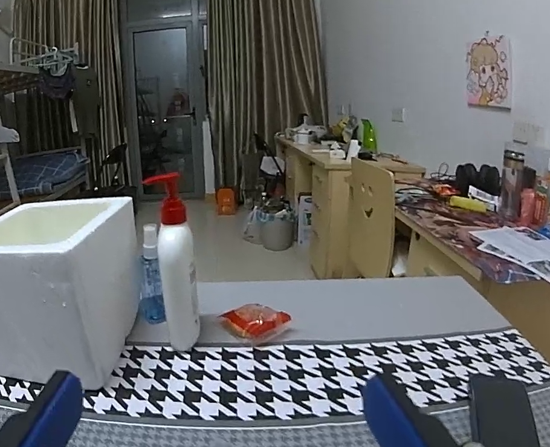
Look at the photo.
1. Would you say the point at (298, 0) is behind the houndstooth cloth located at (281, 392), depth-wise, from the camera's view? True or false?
true
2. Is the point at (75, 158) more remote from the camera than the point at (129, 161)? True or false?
false
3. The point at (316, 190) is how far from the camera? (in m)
2.12 m
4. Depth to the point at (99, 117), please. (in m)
3.41 m
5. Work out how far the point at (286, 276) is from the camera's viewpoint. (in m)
2.30 m
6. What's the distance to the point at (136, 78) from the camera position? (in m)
3.58 m
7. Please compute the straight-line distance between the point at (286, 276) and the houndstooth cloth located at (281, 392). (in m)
1.97 m
